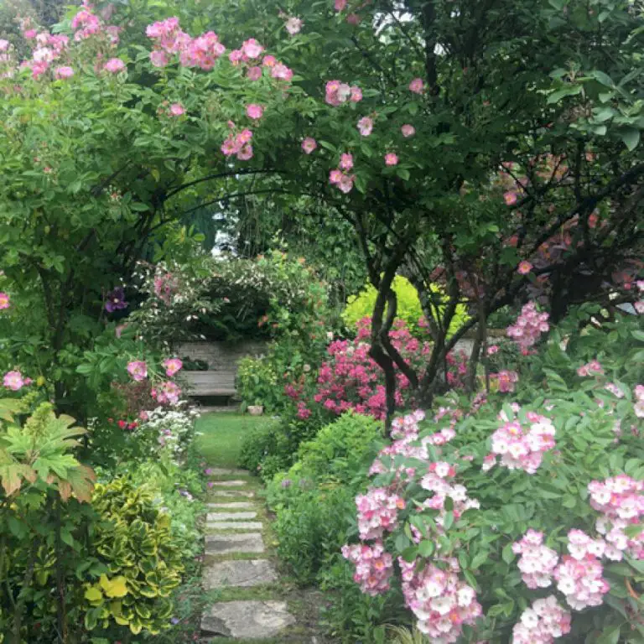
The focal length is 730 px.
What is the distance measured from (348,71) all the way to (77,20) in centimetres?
106

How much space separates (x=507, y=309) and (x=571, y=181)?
877 millimetres

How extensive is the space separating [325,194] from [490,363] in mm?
1492

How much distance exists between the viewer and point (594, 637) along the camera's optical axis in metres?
1.89

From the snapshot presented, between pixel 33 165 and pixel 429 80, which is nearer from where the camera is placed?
pixel 33 165

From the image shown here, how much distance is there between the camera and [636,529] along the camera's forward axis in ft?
5.89

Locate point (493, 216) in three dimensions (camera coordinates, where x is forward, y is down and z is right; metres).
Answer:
(2.87, -0.42, 0.68)

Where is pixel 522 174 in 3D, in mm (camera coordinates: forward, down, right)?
(3527, -714, 975)

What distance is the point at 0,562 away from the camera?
206 cm

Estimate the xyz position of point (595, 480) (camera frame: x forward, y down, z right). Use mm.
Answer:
(1931, 420, 727)

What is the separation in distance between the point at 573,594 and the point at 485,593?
1.04 feet

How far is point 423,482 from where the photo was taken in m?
2.09

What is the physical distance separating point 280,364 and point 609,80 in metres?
5.18

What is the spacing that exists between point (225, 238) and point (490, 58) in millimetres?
11728

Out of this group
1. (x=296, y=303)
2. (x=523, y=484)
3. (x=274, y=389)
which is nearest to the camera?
(x=523, y=484)

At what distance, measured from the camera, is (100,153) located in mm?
2246

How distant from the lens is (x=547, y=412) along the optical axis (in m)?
2.24

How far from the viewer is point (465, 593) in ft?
6.26

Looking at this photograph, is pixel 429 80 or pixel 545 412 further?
pixel 429 80

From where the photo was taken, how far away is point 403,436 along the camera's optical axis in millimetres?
2594

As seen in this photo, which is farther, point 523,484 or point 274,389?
point 274,389

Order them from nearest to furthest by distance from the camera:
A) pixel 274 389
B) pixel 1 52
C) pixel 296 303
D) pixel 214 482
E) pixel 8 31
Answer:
pixel 1 52
pixel 214 482
pixel 274 389
pixel 296 303
pixel 8 31

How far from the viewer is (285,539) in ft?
11.8
